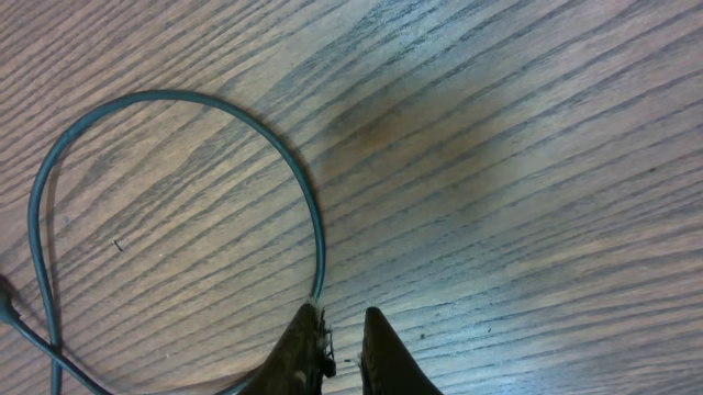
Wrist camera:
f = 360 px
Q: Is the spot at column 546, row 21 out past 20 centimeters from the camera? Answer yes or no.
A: No.
